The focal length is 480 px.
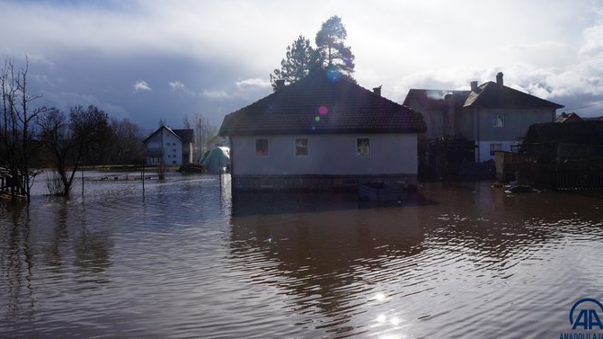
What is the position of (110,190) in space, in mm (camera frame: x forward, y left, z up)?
(30397, 12089, -1305)

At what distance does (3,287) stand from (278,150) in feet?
61.1

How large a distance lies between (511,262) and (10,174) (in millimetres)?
24613

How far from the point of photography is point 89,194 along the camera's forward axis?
2702 cm

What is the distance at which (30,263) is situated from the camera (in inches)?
372

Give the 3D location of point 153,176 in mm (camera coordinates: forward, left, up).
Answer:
(49117, 15139, -733)

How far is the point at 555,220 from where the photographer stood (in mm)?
13842

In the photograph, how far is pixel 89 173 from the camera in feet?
196

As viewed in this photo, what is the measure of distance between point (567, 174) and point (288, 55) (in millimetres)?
37639

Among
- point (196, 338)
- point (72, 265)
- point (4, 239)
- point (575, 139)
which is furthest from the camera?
point (575, 139)

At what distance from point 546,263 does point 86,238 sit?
10497 mm

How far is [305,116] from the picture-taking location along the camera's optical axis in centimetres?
2609

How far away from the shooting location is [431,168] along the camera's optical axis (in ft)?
130

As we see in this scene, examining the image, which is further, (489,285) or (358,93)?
(358,93)

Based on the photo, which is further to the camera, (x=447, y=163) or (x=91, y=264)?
(x=447, y=163)

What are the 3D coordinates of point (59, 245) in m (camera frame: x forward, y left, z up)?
(11.24, 5.64, -1.78)

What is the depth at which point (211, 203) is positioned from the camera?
20.5 meters

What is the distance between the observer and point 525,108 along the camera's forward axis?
44.1 meters

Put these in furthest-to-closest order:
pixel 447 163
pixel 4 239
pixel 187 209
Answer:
pixel 447 163 > pixel 187 209 > pixel 4 239

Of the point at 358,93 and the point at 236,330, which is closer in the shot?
the point at 236,330

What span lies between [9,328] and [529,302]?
6629mm

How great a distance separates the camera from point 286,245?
10.7m

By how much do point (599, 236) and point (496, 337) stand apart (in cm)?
758
